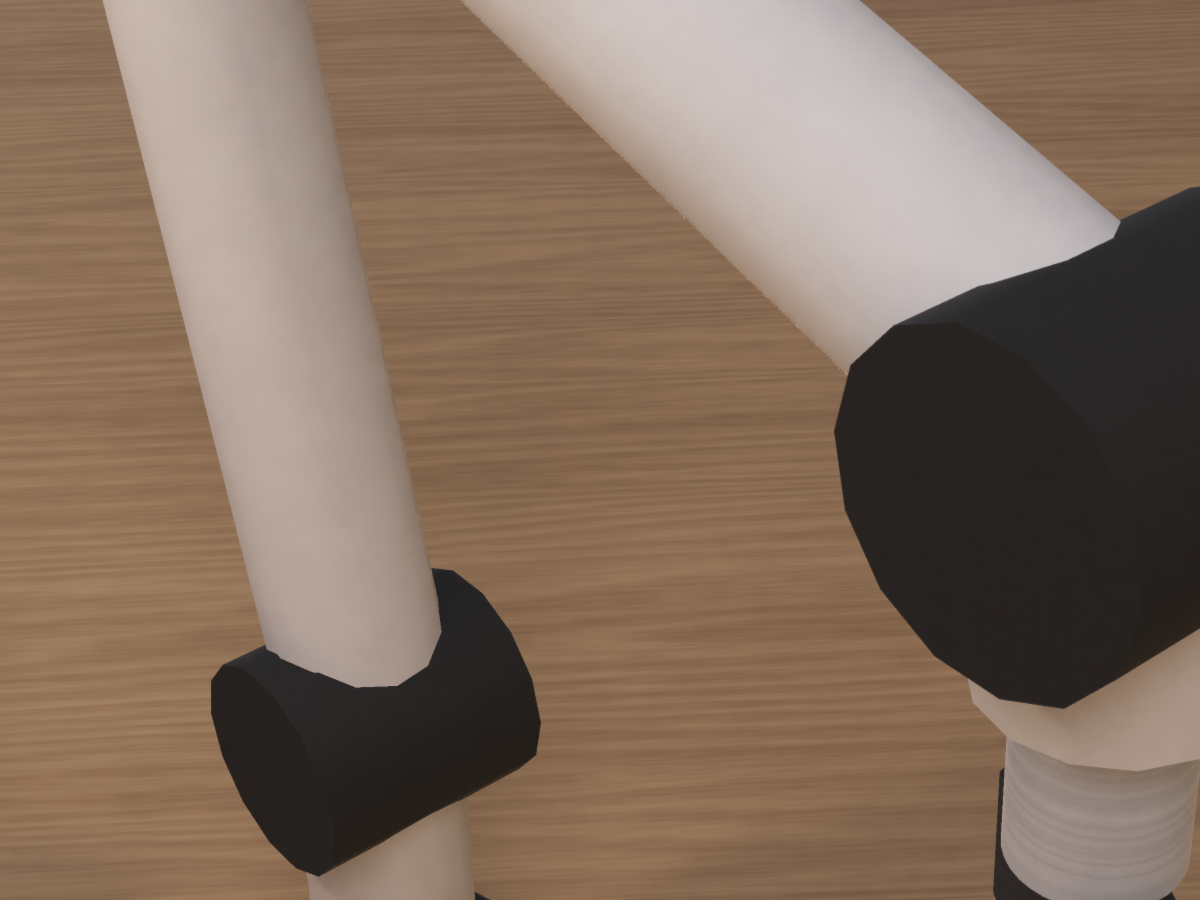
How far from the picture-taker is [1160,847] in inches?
22.72

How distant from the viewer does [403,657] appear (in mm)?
908

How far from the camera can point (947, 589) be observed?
531 mm

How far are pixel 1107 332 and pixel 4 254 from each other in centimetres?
127.8

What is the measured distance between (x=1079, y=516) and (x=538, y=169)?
4.213ft

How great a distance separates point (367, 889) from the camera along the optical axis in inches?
37.61

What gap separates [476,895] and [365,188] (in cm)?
77.4

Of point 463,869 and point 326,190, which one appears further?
point 463,869

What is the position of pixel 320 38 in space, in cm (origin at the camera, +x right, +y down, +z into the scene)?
(-23.2, -34.2, 194.8)

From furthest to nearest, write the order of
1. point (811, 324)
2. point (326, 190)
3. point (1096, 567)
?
point (326, 190) > point (811, 324) > point (1096, 567)

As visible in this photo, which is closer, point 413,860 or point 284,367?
point 284,367

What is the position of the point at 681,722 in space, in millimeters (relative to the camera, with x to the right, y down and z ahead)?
(42, 142, 1218)

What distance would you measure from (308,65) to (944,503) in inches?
15.34

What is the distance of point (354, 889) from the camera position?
95.7 cm

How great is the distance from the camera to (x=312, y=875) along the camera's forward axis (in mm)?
973

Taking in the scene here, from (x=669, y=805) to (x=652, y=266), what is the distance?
544 millimetres

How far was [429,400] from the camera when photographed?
1481 mm

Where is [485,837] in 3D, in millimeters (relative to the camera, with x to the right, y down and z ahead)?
(-56, 190, 1149)

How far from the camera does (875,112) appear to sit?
0.551 meters

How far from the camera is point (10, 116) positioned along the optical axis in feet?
6.024

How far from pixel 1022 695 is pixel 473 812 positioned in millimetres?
672

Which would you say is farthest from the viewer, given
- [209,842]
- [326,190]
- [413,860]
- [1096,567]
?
[209,842]
